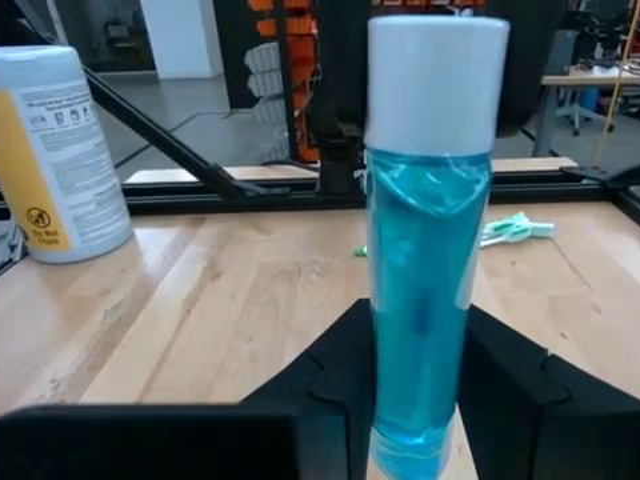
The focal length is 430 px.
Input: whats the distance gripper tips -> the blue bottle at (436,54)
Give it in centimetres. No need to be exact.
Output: ~6cm
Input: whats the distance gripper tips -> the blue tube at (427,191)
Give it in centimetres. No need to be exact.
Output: ~5cm
